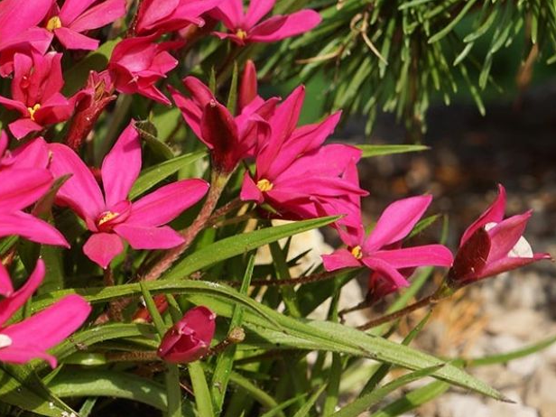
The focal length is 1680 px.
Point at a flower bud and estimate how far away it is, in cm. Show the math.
Position in the image: (189, 337)
Endpoints: (165, 361), (212, 312)
Size in pixels = √((212 − 165)² + (361 − 312)²) = 68 px
Real size ≈ 1.4 cm
Depth = focal length × real size / size in pixels = 1680 × 1.4 / 68 = 34.6 cm
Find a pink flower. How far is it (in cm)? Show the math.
Position in the image: (115, 199)
Endpoints: (53, 167), (182, 238)
Size in pixels = √((182 − 53)² + (238 − 167)²) = 147 px
Real size ≈ 3.1 cm
Depth = focal length × real size / size in pixels = 1680 × 3.1 / 147 = 35.4 cm
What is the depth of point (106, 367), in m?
0.382
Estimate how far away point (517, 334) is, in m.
0.539
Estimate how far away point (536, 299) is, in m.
0.556
